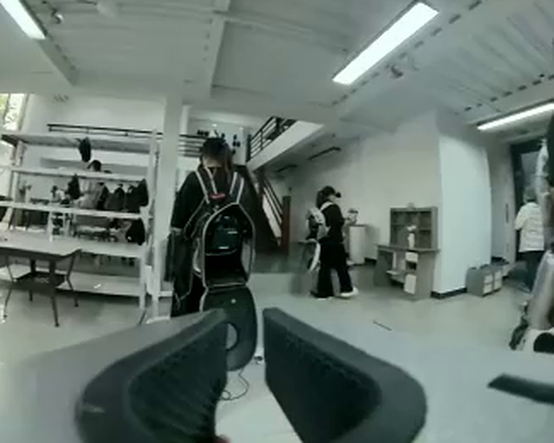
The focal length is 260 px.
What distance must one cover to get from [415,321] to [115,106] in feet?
17.894

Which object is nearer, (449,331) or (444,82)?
(449,331)

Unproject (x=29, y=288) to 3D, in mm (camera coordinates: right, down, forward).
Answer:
(-2363, 754, 1855)

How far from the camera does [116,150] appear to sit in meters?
2.763

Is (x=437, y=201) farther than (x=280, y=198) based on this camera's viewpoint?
No

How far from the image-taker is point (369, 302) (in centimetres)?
354.3

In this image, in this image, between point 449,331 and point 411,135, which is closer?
point 449,331

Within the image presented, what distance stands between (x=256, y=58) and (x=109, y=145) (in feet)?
6.880

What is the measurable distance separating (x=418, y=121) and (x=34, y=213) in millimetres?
6098

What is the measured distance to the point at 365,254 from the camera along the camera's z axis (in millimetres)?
4941

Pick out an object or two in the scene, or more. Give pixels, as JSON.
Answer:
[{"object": "backpack", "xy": [208, 235]}]

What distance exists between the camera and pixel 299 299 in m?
3.599

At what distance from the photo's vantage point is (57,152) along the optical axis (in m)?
2.838

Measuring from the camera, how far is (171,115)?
10.298 ft

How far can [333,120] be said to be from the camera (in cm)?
413.1

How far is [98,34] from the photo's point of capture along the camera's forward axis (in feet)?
6.367

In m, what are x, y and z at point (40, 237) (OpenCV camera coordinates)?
(-2.705, 0.281, 2.278)

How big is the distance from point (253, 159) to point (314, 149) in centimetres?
143.1
